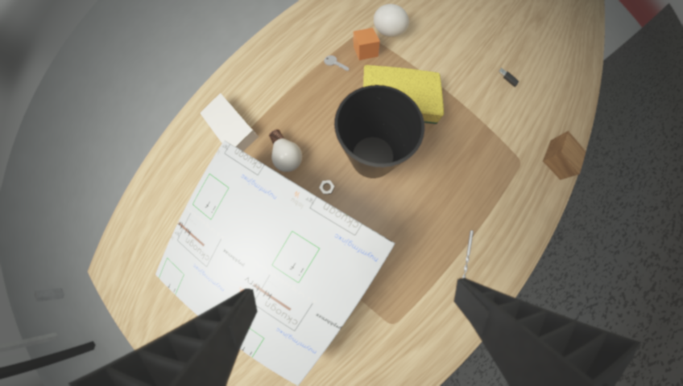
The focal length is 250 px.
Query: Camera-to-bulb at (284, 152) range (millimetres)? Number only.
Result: 294
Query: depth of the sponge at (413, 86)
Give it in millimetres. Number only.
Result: 305
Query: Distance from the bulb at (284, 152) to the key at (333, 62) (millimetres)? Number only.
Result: 170
